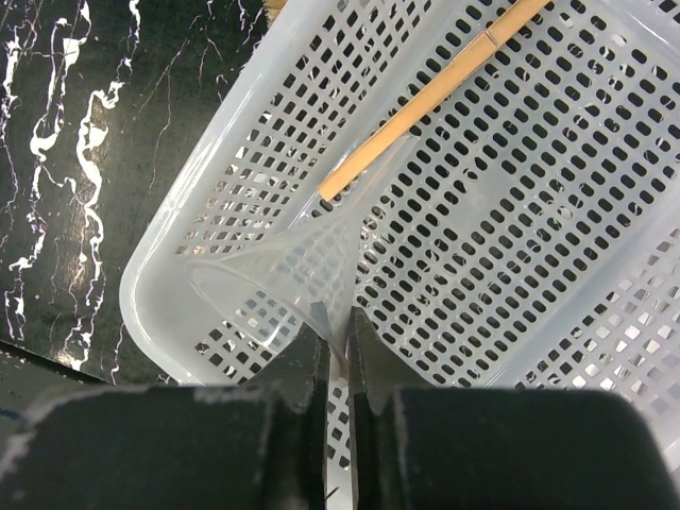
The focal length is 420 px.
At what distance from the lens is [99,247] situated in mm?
330

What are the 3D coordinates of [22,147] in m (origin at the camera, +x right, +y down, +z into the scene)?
(-0.252, -0.088, 0.323)

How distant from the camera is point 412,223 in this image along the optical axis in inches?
11.20

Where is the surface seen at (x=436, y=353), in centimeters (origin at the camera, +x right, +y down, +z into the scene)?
(6.6, 6.8, 30.0)

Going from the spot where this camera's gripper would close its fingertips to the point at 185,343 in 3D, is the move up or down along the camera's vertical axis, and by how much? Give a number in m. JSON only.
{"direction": "down", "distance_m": 0.027}

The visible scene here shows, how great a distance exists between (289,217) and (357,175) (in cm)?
5.5

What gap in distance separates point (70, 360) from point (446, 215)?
33.7cm

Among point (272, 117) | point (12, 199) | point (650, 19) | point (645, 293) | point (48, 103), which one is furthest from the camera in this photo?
point (12, 199)

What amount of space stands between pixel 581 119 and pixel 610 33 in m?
0.05

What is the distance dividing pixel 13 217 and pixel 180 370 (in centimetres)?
23.6

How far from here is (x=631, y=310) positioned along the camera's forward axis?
0.881 ft

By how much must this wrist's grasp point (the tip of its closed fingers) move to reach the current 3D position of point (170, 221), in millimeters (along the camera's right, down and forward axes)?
(-83, -38, 54)

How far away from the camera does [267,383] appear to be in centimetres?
8.0

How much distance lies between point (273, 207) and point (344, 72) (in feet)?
0.31

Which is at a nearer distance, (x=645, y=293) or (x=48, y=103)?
(x=645, y=293)

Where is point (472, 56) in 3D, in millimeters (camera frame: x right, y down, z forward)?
(75, -119, 242)

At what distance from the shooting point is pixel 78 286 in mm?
341

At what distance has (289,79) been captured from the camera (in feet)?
0.66

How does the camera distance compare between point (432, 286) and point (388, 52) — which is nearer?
point (388, 52)

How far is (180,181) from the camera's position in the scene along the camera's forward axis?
197 mm

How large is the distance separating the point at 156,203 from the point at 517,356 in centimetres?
28.9

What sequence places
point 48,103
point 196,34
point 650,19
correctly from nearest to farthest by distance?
point 650,19 → point 196,34 → point 48,103

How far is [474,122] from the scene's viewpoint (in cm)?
27.0

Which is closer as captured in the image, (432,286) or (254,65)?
(254,65)

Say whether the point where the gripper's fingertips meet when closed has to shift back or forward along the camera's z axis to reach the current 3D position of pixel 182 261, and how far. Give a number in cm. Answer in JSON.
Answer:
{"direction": "forward", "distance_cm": 7.6}

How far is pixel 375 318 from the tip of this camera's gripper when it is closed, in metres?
0.15

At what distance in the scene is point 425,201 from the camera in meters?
0.28
